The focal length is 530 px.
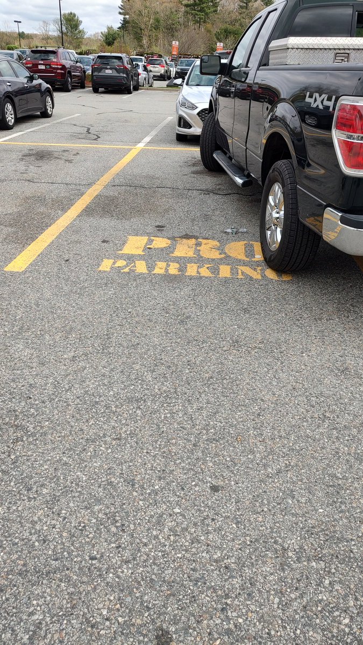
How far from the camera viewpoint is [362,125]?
9.39ft

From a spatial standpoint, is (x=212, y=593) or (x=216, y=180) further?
(x=216, y=180)

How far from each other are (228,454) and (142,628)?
0.88 meters

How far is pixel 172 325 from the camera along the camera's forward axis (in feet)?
11.8

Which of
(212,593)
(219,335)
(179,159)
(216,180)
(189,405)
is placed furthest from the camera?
(179,159)

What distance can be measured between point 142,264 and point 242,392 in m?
2.06

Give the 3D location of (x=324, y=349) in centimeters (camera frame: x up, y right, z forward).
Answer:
(-17, 89, 333)

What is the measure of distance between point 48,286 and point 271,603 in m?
2.96

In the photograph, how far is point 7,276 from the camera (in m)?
4.30

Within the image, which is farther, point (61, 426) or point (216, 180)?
point (216, 180)

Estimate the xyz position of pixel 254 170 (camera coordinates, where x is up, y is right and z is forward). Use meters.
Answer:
(1.48, 0.71, 5.19)

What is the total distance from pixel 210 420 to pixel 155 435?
0.30m

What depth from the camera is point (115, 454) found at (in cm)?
238

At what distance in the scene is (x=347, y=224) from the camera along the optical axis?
3131 mm

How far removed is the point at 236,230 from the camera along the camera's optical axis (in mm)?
5535

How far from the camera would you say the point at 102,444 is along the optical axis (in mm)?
2443

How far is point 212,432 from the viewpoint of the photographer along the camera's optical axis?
8.35 ft

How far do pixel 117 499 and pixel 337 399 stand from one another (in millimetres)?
1321

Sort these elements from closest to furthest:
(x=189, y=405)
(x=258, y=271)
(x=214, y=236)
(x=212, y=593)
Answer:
(x=212, y=593) → (x=189, y=405) → (x=258, y=271) → (x=214, y=236)

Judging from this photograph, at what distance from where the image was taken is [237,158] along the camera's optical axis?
19.7 feet

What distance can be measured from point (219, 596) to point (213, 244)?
3766mm

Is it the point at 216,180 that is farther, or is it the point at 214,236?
the point at 216,180

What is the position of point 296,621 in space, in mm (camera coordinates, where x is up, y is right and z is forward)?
(-952, 367, 1693)
